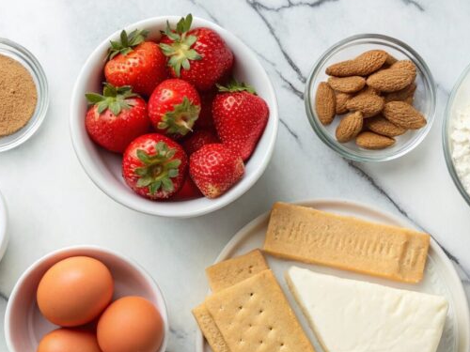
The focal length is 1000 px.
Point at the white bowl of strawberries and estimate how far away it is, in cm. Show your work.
Pixel: (173, 116)
Opposite edges: (72, 99), (276, 134)
Apparent size = √((276 - 72)² + (134 - 99)²) = 207 px
Real size ≈ 13.5 cm
Distance = focal length × real size / apparent size = 1000 × 13.5 / 207 = 65.2 cm
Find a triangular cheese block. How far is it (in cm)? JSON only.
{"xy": [373, 340], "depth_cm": 68.7}
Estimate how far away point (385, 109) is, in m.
0.698
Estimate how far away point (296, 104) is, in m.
0.724
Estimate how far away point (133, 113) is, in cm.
65.0
